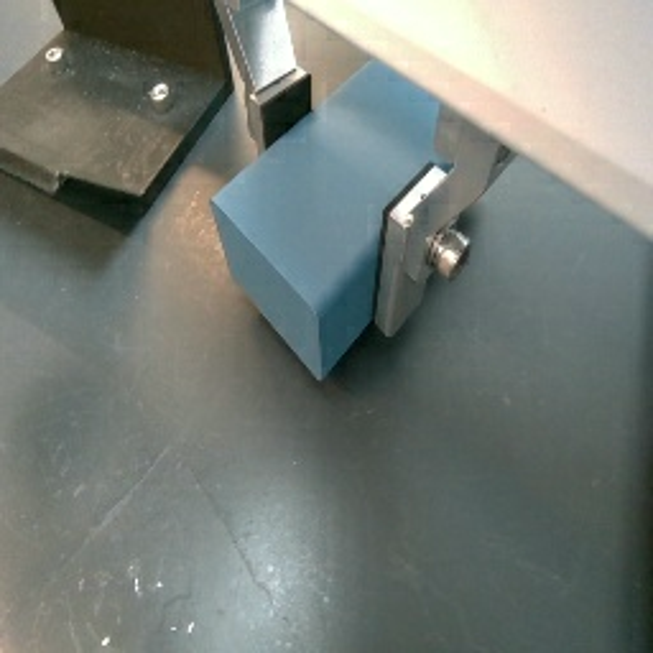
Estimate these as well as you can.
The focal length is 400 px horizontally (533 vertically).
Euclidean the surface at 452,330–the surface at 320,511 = 6.9 cm
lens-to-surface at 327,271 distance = 11.0 cm
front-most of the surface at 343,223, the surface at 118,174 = The surface at 343,223
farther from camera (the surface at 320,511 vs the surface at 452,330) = The surface at 452,330
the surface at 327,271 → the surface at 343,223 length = 1.4 cm
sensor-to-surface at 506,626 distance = 10.8 cm
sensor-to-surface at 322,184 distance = 12.4 cm
